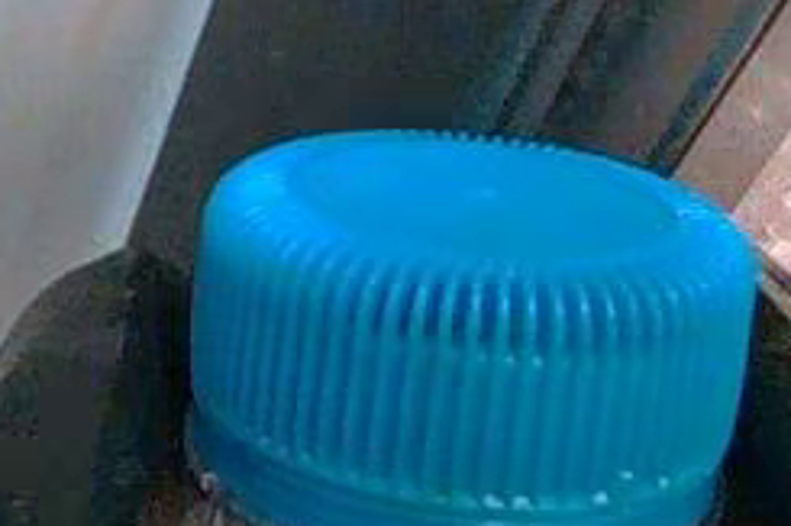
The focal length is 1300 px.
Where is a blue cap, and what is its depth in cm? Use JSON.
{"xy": [466, 317], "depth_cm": 6.4}
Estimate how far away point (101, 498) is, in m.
0.07
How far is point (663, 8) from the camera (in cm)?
9.2
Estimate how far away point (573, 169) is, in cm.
8.6
